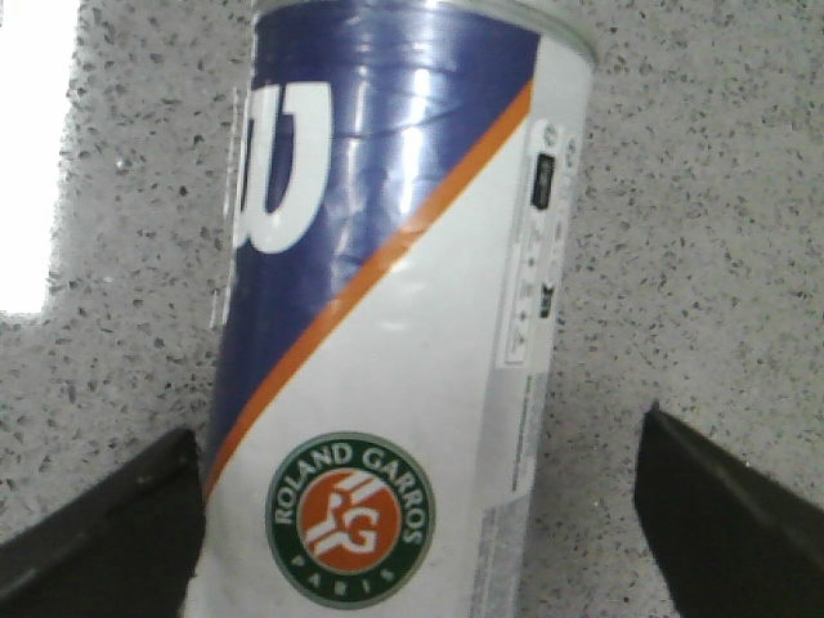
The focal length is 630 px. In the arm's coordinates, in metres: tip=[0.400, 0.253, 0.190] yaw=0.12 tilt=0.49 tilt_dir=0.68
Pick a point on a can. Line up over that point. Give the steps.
Can: pixel (410, 151)
Going straight down, the gripper lands at: (424, 468)
Gap right in the image ≈ -0.009 m
Gap up in the image ≈ 0.056 m
Image right, in the arm's axes = (cos(yaw), sin(yaw)) = (cos(0.12), sin(0.12)) = (0.993, 0.120)
Image up, in the arm's axes = (-sin(yaw), cos(yaw)) = (-0.120, 0.993)
Move = gap right × image right + gap up × image up = -0.009 × (0.993, 0.120) + 0.056 × (-0.120, 0.993) = (-0.016, 0.055) m
Target = tip + move = (0.400, 0.253) + (-0.016, 0.055) = (0.384, 0.308) m
Distance to move = √((-0.016)² + 0.055²) = 0.057 m
Lined up before the move (within 0.02 m)? 0.057 ≥ 0.02, so no
